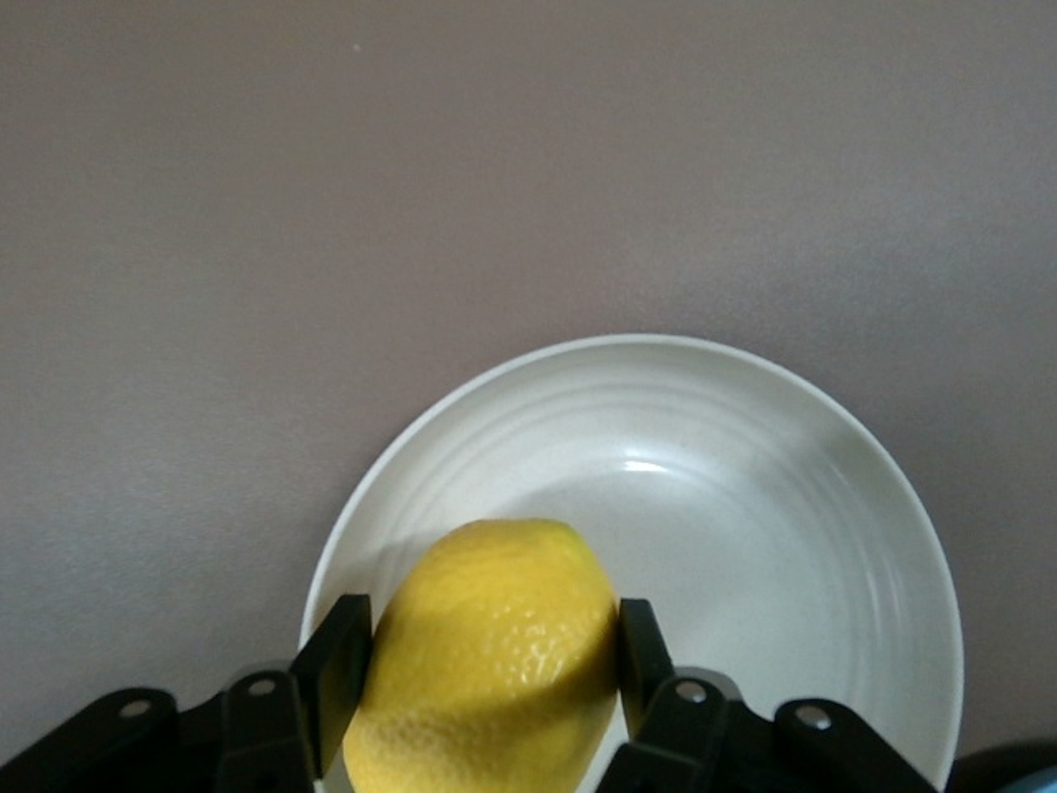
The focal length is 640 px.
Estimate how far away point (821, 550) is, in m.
0.206
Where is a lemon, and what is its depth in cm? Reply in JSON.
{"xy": [489, 693], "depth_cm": 13.7}
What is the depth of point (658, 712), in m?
0.107
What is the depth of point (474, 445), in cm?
19.9
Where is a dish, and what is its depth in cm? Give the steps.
Location: (732, 496)
Edges: (377, 462), (954, 593)
Size in pixels = sqrt((954 - 377)^2 + (593 - 462)^2) = 592 px
Real size ≈ 18.1 cm
Distance = focal length * real size / size in pixels = 640 * 18.1 / 592 = 19.6 cm
